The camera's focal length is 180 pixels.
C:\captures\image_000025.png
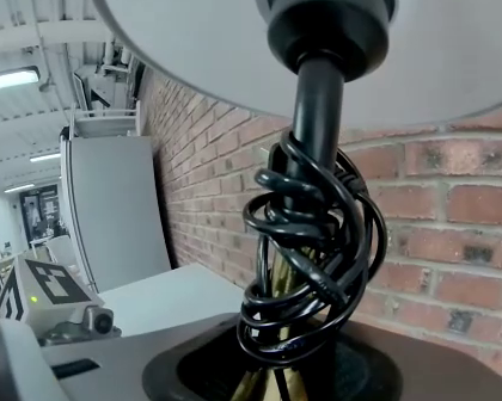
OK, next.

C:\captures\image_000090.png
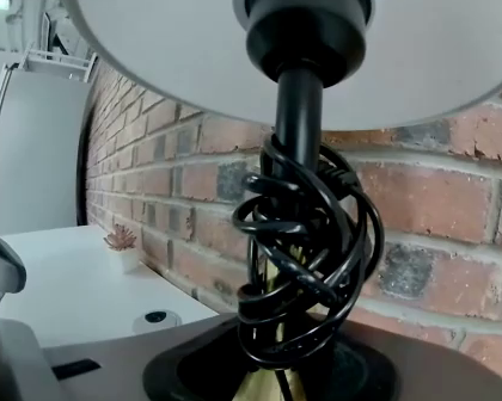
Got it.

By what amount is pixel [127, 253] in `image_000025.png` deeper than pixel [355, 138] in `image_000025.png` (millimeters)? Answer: 765 millimeters
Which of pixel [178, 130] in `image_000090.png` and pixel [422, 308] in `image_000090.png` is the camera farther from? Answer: Pixel [178, 130] in `image_000090.png`
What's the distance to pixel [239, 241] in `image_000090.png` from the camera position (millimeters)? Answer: 191 millimeters
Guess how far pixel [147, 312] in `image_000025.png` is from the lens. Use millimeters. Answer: 486 millimeters
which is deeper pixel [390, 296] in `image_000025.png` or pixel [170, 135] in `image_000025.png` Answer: Pixel [170, 135] in `image_000025.png`
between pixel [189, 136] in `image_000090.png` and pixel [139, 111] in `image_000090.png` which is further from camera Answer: Pixel [139, 111] in `image_000090.png`
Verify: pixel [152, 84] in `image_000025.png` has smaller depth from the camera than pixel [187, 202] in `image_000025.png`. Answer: No
